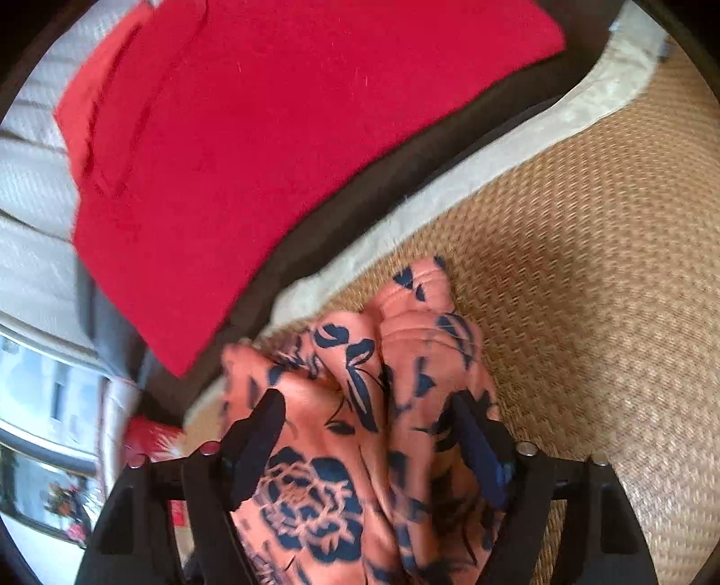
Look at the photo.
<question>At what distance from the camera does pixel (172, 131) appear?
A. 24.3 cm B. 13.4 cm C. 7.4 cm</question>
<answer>A. 24.3 cm</answer>
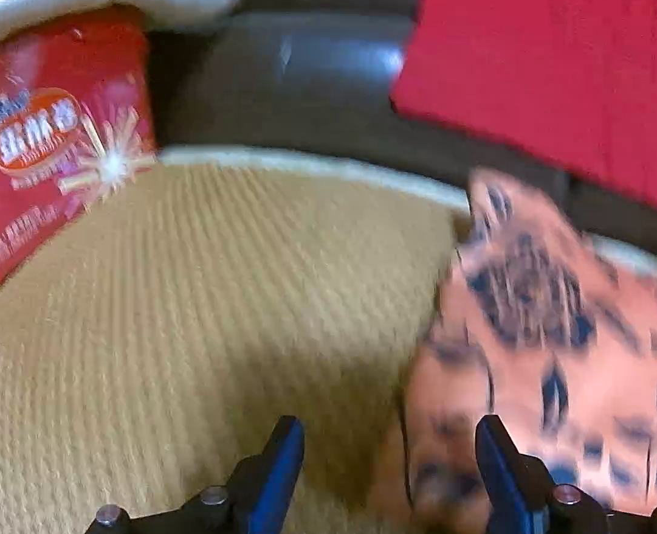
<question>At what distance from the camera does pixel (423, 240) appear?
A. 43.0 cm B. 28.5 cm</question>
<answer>B. 28.5 cm</answer>
